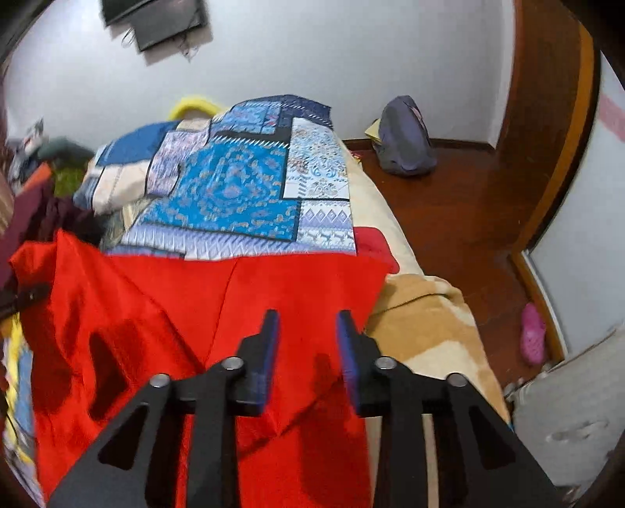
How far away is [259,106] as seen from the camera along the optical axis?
1.724ft

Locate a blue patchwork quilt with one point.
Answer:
(234, 195)

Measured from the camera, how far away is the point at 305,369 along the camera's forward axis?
0.577 ft

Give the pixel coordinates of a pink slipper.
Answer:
(533, 332)

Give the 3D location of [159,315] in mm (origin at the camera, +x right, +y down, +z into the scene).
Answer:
(-141, 55, 198)

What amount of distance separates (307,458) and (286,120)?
0.599 metres

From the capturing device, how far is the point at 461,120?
1.202m

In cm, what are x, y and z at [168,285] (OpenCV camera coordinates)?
(-14.8, 2.9, 22.9)

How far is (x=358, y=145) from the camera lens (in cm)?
136.8

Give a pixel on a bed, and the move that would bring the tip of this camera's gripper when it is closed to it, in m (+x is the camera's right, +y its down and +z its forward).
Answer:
(425, 324), offset (0.125, 0.032, 0.093)

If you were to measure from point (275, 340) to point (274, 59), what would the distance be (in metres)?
1.343

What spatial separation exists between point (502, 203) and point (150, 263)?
1611 millimetres

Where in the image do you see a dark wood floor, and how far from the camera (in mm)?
(461,203), 1049 mm

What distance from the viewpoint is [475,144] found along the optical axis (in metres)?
1.339

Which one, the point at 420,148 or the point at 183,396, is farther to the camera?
the point at 420,148

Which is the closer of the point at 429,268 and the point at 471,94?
the point at 429,268

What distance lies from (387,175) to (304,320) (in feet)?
3.936

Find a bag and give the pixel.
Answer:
(404, 136)

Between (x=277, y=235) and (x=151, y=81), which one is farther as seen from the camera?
(x=151, y=81)

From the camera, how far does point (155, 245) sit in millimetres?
287

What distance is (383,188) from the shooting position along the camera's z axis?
112.9cm

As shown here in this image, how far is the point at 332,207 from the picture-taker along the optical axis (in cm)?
38.5
